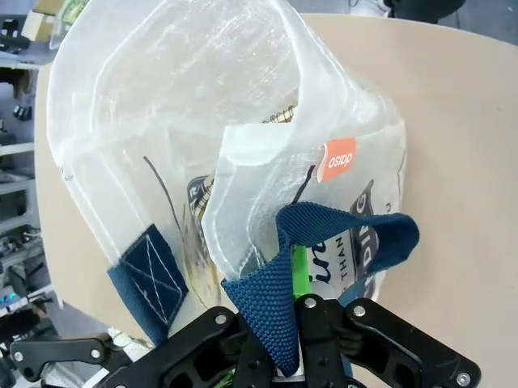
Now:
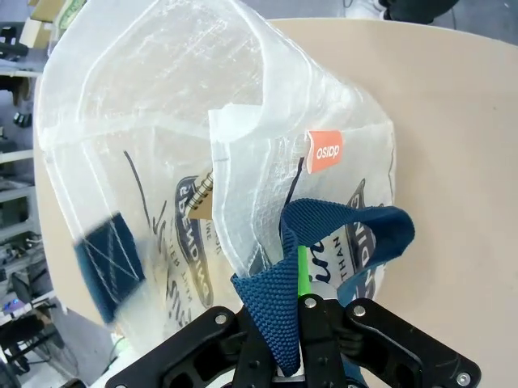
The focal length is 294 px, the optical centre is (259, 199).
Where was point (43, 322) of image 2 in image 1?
[39, 316]
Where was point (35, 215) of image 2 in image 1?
[33, 208]
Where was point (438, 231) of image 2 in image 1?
[442, 228]
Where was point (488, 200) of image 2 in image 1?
[491, 199]
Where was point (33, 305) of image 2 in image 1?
[29, 299]
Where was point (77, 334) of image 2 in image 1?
[73, 329]
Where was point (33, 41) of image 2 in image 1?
[35, 34]
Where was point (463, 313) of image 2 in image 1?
[465, 311]
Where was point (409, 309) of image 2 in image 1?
[411, 306]
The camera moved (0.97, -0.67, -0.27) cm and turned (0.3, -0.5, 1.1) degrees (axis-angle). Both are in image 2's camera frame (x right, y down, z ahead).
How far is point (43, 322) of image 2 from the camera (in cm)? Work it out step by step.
Same point in image 1: (39, 316)
Lens distortion: too large to triangulate
Depth ≈ 203.2 cm
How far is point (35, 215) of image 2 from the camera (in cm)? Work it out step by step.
Same point in image 1: (33, 208)
Lens distortion: too large to triangulate
Depth ≈ 182.8 cm
